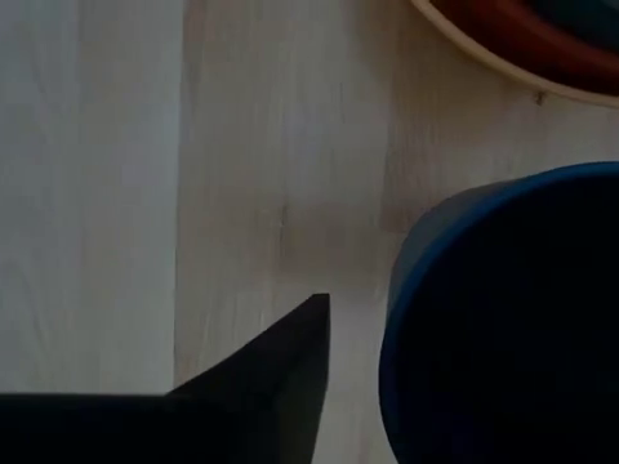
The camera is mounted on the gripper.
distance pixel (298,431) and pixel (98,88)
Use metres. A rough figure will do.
about 0.17 m
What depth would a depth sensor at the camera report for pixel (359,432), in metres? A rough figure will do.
about 0.18 m
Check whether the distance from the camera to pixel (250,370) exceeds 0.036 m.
yes
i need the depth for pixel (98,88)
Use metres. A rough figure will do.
about 0.18 m
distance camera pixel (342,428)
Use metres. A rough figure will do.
about 0.18 m
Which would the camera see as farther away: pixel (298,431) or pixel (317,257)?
pixel (317,257)
